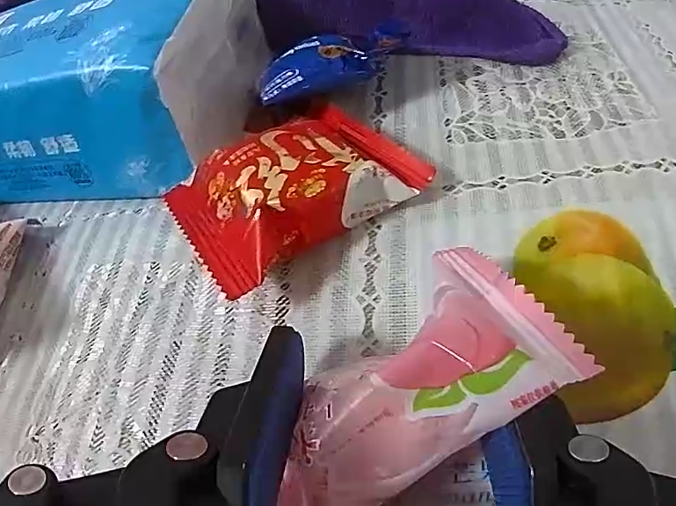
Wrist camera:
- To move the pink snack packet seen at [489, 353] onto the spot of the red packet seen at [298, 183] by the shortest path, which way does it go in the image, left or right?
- left
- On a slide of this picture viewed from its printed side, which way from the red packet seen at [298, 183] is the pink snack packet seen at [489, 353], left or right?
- right
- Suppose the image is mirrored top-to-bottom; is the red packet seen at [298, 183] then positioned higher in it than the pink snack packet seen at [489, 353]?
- no
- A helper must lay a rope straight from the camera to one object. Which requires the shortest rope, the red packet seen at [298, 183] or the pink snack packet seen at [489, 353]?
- the pink snack packet
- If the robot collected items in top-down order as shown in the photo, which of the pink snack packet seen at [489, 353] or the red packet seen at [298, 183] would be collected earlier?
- the red packet
